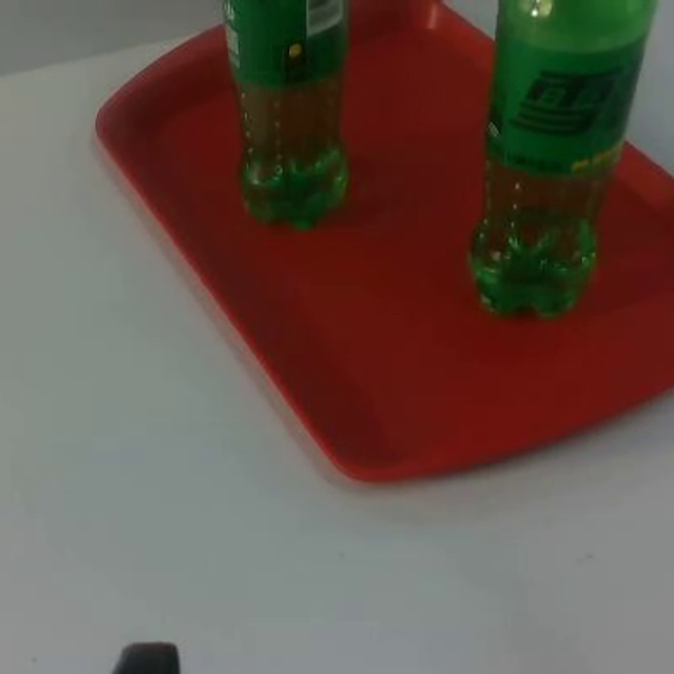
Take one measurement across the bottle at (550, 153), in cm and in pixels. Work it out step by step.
Physical span ~ 5.5 cm
Edge pixels: (488, 146), (616, 162)
Apparent span = sqrt((616 - 488)**2 + (162 - 146)**2) = 129 px
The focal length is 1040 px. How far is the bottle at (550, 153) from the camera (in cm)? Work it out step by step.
Distance = focal length * physical span / apparent span = 1040 * 5.5 / 129 = 44.3 cm
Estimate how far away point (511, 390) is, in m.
0.504
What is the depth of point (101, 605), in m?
0.452
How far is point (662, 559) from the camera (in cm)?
44.4
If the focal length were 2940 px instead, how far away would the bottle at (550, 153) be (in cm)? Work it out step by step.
Distance = focal length * physical span / apparent span = 2940 * 5.5 / 129 = 125.3 cm
